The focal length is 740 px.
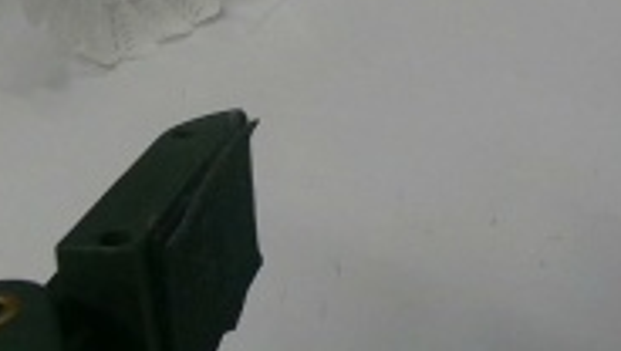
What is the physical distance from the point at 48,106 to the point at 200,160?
154 mm

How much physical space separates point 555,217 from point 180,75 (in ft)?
0.39

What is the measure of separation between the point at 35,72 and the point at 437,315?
0.15m

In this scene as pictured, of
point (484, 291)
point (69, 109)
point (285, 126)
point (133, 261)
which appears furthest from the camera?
point (69, 109)

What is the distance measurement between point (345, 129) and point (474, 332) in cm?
6.7

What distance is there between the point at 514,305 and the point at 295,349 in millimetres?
45

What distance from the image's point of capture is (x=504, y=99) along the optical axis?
184 millimetres

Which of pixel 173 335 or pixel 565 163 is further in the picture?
pixel 565 163

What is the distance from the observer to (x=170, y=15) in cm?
23.6

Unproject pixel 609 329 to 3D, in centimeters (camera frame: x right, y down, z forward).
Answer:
(5.8, 3.0, 13.6)

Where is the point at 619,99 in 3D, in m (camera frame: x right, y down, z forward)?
(0.077, -0.019, 0.174)

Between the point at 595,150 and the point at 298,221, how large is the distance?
7.2 centimetres

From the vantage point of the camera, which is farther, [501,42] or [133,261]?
[501,42]

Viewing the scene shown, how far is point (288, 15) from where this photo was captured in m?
0.23

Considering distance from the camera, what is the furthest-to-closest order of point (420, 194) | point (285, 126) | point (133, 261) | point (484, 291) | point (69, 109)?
point (69, 109) → point (285, 126) → point (420, 194) → point (484, 291) → point (133, 261)

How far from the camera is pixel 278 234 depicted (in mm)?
172

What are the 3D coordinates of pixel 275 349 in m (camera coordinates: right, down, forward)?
(-0.006, 0.035, 0.152)

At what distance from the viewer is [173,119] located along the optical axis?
209 mm

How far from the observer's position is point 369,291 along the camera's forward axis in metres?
0.16

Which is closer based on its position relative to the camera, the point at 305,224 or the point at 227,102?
the point at 305,224

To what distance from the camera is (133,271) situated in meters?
0.07

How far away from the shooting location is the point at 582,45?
190 mm

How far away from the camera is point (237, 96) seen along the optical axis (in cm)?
20.9
